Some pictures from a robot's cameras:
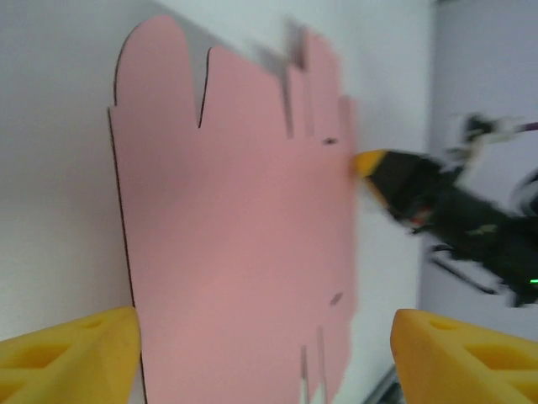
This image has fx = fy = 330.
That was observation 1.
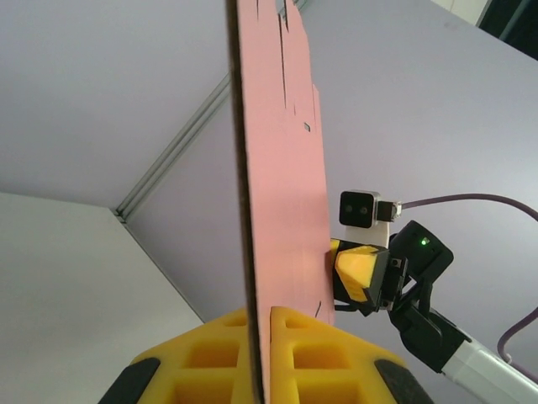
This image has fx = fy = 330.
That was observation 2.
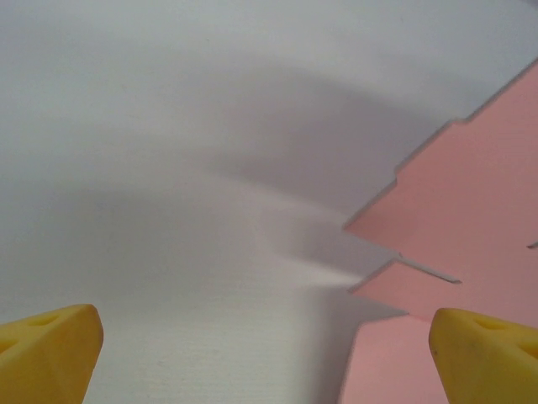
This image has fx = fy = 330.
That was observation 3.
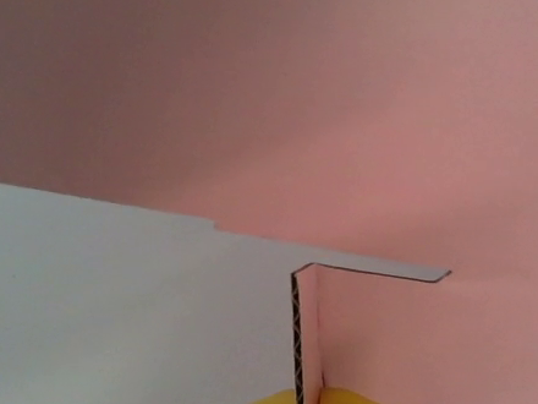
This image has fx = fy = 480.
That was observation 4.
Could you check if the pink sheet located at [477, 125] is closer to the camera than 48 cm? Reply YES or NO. YES
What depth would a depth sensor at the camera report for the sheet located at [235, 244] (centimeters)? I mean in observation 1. about 22.7 cm
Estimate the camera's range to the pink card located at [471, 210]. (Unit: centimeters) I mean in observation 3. about 12.9 cm
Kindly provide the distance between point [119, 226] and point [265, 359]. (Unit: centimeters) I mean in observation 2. about 85.4 cm
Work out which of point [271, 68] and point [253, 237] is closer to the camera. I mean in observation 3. point [253, 237]
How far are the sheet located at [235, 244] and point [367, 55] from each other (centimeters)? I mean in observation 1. about 33.0 cm
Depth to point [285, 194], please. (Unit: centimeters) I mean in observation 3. about 23.4 cm
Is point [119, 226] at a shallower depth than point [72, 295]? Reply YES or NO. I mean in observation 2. NO
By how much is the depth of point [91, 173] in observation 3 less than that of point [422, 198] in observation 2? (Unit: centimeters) 52.5 cm
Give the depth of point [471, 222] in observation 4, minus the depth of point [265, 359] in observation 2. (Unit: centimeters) 12.4 cm
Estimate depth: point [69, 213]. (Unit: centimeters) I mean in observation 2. about 72.3 cm
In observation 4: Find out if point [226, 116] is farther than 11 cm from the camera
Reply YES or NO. YES
